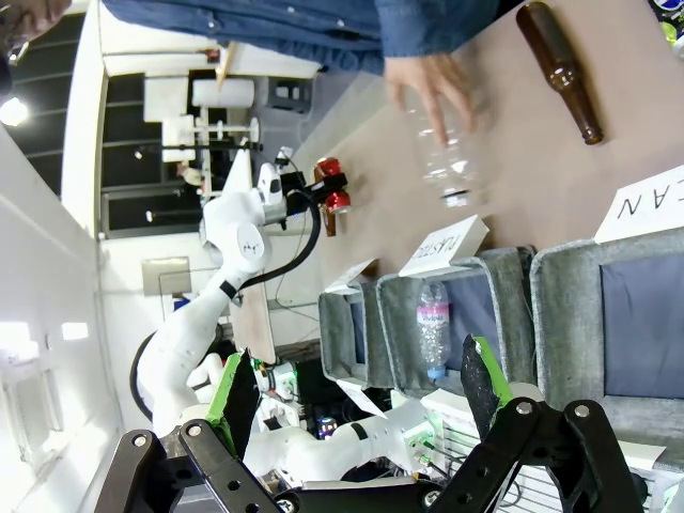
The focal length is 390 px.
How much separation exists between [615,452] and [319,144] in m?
2.921

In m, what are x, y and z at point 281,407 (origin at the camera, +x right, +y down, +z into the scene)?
(-0.320, 0.765, 1.965)

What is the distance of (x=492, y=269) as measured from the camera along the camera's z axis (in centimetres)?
44.5

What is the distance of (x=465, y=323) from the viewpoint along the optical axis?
611 millimetres

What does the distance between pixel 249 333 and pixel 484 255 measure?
1.909 metres

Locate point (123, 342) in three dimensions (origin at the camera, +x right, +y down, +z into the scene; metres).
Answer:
(-3.139, 1.134, 4.939)

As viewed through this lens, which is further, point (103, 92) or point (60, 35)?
point (103, 92)

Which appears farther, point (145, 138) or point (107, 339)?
point (145, 138)

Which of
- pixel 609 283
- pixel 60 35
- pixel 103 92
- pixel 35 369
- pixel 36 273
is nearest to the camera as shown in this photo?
pixel 609 283

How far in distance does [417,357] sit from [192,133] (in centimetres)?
472.3

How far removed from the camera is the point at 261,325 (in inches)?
77.41

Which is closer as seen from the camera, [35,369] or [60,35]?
[35,369]

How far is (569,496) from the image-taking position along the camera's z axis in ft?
0.263

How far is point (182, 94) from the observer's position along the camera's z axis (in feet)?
18.098

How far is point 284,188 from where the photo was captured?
83.4cm

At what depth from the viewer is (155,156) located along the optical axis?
5480mm

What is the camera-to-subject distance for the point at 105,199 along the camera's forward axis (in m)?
5.090

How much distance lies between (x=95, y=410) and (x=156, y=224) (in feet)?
9.306

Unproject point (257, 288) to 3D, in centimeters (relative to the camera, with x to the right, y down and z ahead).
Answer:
(-43.9, 12.6, 198.9)

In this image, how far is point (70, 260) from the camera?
389.2 centimetres

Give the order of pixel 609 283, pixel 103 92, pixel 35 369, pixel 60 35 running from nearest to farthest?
pixel 609 283 < pixel 35 369 < pixel 60 35 < pixel 103 92

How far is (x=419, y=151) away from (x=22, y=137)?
536.3cm

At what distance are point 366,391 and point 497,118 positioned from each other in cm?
57.9
